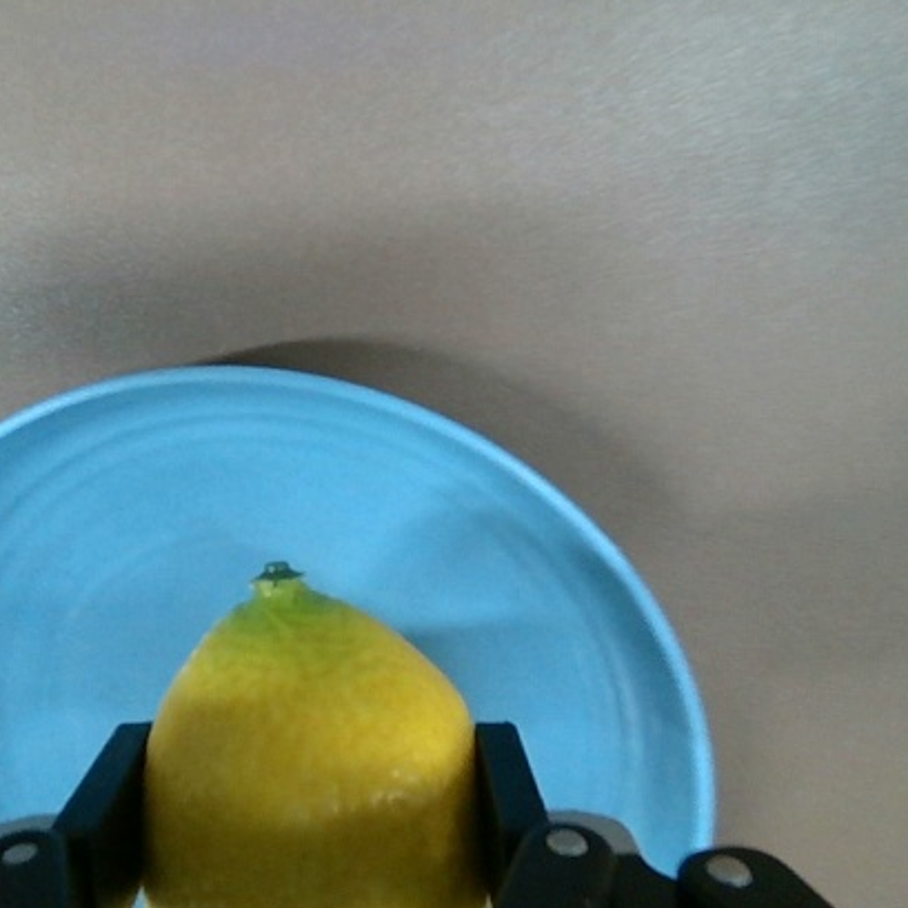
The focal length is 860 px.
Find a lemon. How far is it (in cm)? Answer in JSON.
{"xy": [311, 811], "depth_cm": 12.5}
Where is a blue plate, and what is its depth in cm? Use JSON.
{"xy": [36, 593], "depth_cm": 20.2}
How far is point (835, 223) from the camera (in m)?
0.172
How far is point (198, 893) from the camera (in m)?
0.125
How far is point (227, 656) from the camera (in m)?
0.145
